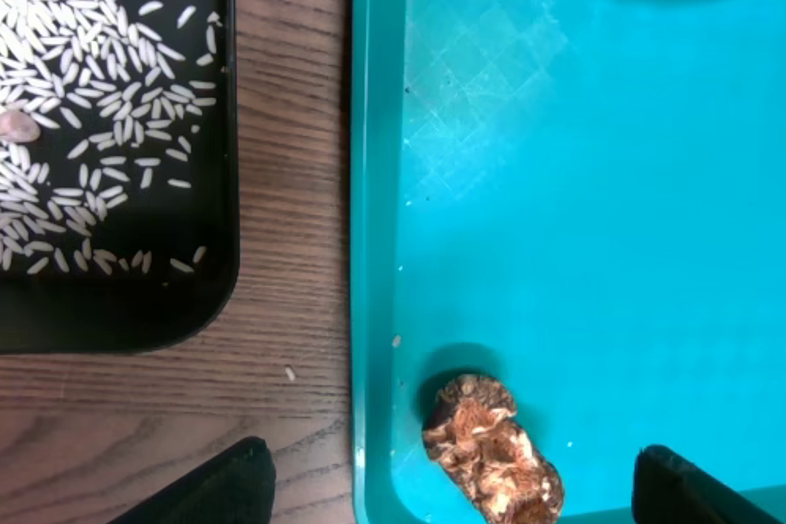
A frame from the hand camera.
(1) In this wrist-cam shot, is the teal tray at x=655, y=171 on the left or the right side of the fingers? Answer in a sentence.
Solution: For the teal tray at x=655, y=171, it's right.
(2) Side offset from my fingertips to the black tray at x=73, y=313? Reply in plain English.
Solution: 108 mm to the left to line up with the black tray at x=73, y=313.
(3) From the gripper's perspective, how far above or below its aim is the black tray at x=73, y=313? Answer in a sentence.
Solution: Go 2 mm up.
(4) vertical offset of the teal tray at x=655, y=171 from the tool axis in the end effector's frame? Tell me briefly.
Solution: 25 mm up relative to the gripper axis.
(5) What's the distance to the black tray at x=73, y=313 from the camera position? Tell me briefly.
Solution: Maybe 144 mm.
